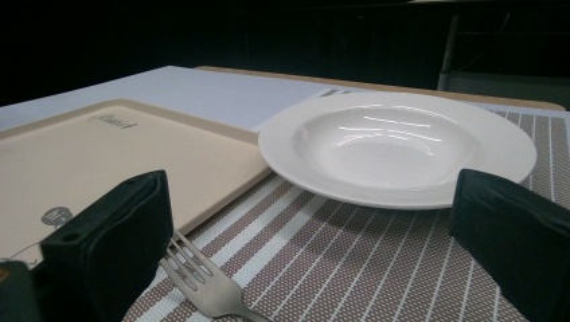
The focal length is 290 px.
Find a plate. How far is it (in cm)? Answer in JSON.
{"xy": [397, 144], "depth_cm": 28.4}
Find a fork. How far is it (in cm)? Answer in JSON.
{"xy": [200, 278], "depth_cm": 16.8}
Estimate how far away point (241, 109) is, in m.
0.432
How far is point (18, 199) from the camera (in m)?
0.258
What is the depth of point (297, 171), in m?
0.210
